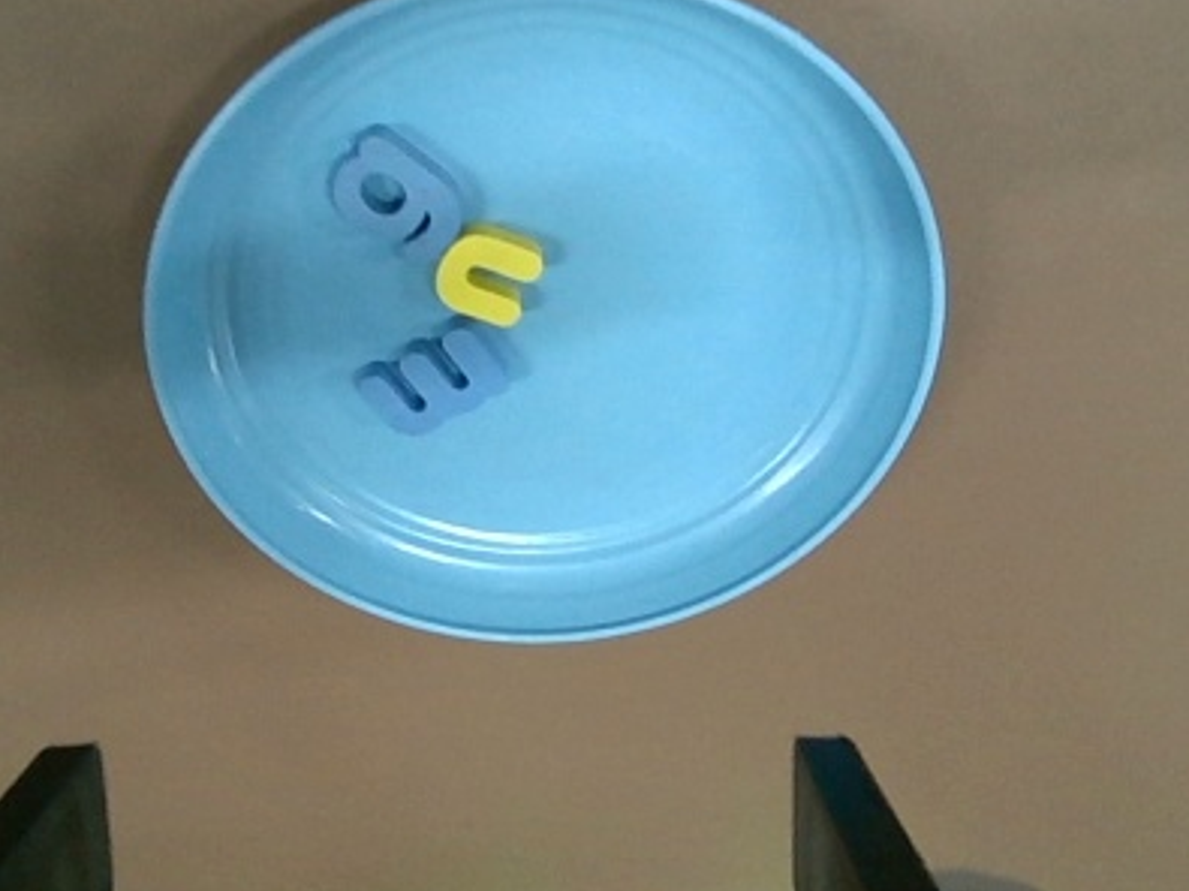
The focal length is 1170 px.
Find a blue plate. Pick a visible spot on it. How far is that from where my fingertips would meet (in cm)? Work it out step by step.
Where the fingertips would meet: pixel (453, 757), depth ≈ 16.4 cm
Blue plate: pixel (720, 350), depth ≈ 31.5 cm
Forward = object depth - fingertip depth = 31.5 - 16.4 = 15.1 cm
Right of the fingertips ≈ 6.2 cm
Down from the fingertips ≈ -5.5 cm
Straight-line distance = √(forward² + right² + down²) = √(15.1² + 6.2² + (-5.5)²) = 17.2 cm
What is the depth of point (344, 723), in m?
0.40
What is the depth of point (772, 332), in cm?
31.1
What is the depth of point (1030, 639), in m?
0.38
